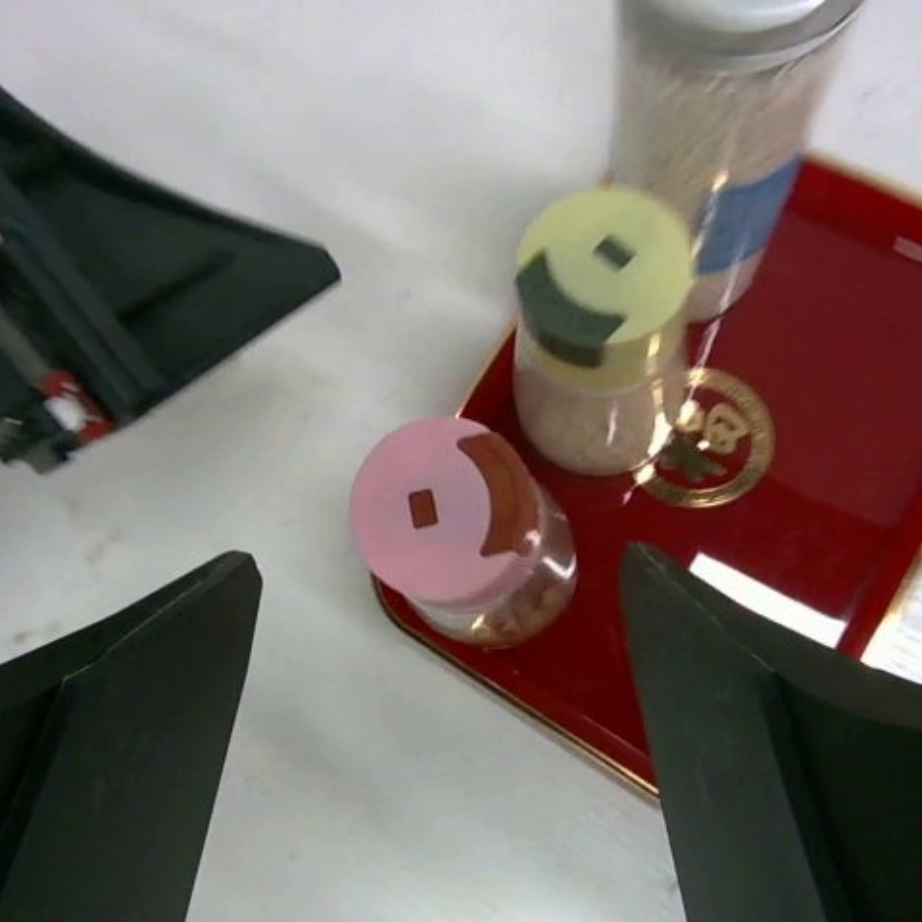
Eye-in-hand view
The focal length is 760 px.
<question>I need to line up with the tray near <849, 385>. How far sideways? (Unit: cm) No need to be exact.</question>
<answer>15 centimetres to the right</answer>
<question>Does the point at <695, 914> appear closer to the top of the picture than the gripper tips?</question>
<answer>no</answer>
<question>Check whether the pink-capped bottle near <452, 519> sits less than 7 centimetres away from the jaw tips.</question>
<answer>yes</answer>
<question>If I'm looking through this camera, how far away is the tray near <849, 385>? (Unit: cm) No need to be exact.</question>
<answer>about 29 centimetres</answer>
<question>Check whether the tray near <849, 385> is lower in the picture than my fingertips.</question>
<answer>no</answer>
